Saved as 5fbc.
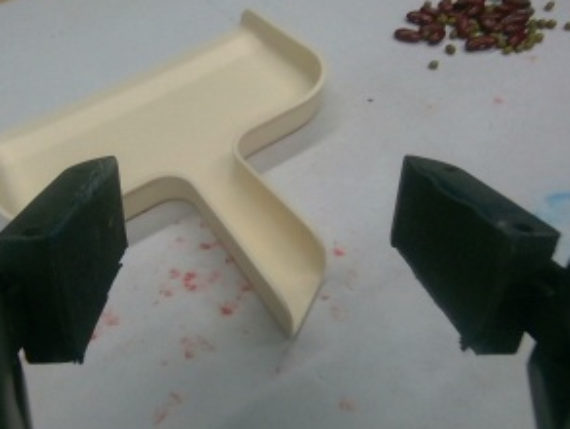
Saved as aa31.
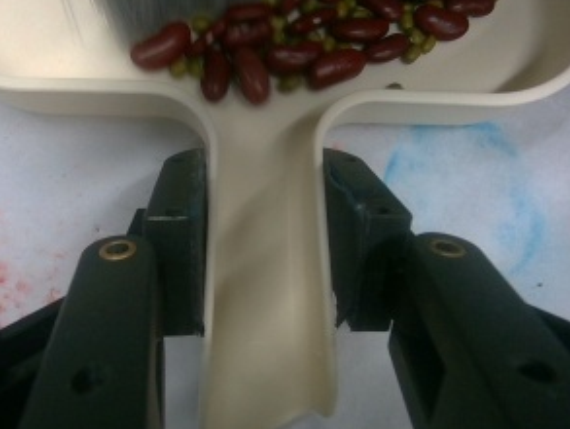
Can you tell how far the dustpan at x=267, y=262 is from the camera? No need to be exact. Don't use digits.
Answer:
ten centimetres
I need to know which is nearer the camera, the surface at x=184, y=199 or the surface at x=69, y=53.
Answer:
the surface at x=184, y=199
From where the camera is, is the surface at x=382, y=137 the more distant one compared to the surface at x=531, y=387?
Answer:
yep
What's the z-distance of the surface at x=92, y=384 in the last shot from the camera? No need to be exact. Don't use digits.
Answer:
four centimetres
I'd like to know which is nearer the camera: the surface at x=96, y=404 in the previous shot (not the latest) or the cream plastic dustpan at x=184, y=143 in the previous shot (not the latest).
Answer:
the surface at x=96, y=404 in the previous shot (not the latest)
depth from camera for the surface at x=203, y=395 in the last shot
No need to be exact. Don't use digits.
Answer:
eight centimetres
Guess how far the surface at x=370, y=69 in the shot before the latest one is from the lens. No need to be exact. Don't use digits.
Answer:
twenty-five centimetres
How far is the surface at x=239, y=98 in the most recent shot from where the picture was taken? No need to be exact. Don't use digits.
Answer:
eleven centimetres
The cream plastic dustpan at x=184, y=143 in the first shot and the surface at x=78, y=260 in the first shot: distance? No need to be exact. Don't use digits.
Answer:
fifteen centimetres
